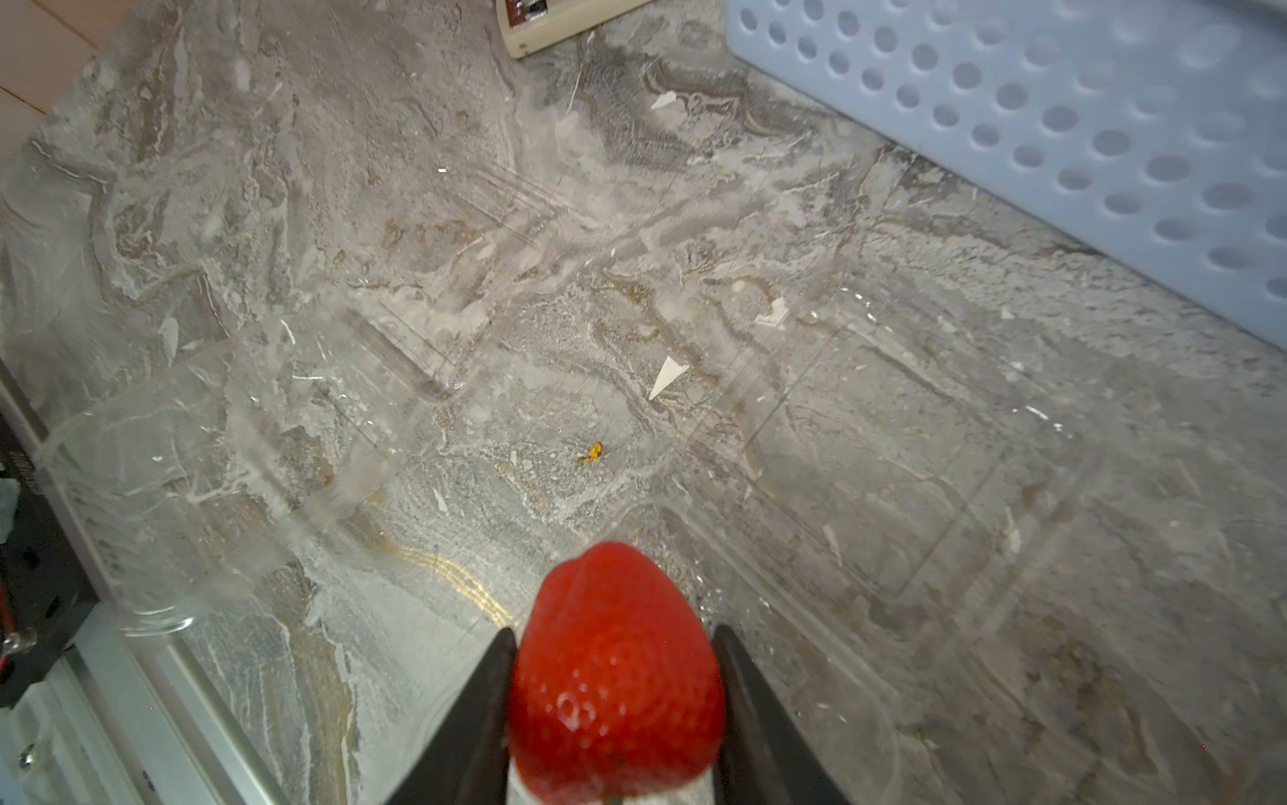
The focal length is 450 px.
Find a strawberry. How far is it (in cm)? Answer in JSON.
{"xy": [619, 689], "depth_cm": 7.4}
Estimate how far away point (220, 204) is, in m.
0.288
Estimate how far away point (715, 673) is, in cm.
8.2
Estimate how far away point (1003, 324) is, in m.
0.165
